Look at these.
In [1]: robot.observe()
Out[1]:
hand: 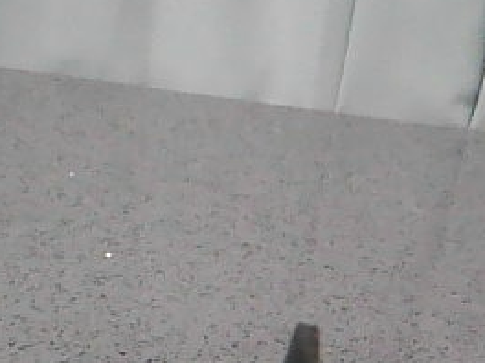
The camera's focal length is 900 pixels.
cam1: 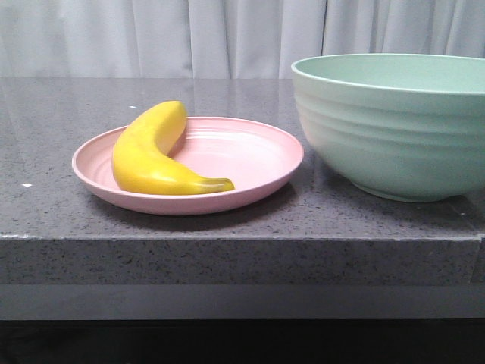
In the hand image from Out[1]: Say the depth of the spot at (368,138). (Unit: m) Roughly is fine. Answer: 0.71 m
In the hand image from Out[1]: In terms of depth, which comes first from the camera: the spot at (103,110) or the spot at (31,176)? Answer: the spot at (31,176)
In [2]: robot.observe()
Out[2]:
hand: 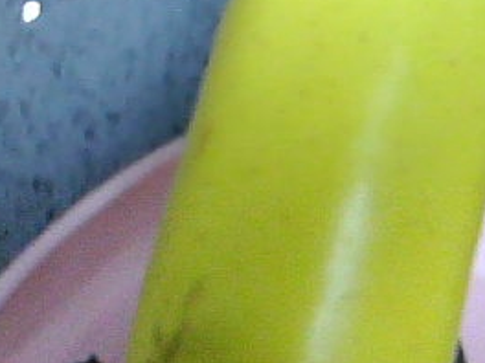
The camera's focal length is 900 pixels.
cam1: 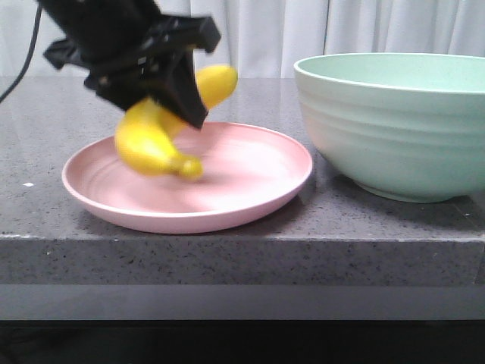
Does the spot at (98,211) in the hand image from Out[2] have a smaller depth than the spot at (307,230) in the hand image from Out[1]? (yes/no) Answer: yes
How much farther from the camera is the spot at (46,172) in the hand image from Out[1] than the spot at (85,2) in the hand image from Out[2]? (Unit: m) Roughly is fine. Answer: 0.40 m
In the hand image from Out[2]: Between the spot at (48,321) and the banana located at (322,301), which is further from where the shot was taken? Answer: the spot at (48,321)
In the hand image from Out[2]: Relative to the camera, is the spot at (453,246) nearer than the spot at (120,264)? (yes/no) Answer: yes
